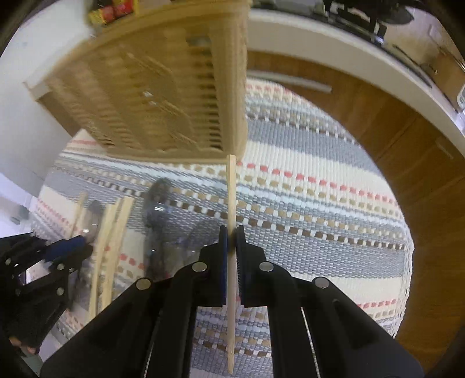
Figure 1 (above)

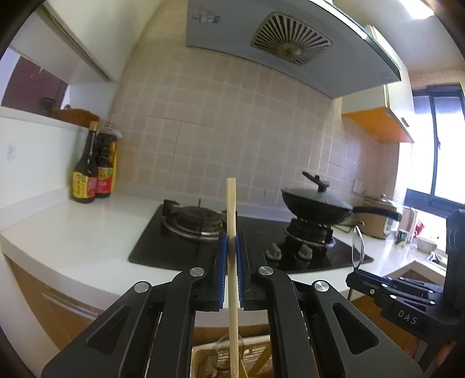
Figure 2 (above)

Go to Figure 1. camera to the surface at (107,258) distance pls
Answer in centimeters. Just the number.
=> 14.7
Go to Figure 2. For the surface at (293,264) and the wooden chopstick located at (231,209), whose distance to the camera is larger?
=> surface at (293,264)
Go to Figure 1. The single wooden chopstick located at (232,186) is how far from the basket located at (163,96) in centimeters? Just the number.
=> 9.3
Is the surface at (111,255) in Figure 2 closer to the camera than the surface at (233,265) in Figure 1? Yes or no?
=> No
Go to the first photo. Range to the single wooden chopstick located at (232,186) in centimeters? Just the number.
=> 14.2
